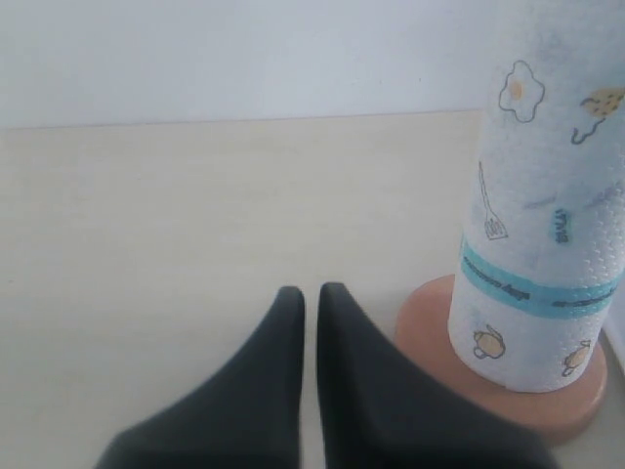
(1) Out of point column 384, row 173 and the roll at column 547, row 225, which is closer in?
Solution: roll at column 547, row 225
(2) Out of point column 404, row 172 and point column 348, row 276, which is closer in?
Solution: point column 348, row 276
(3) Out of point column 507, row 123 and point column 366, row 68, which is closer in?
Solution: point column 507, row 123
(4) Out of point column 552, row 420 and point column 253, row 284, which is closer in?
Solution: point column 552, row 420
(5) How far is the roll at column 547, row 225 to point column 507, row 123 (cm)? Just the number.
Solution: 4.7
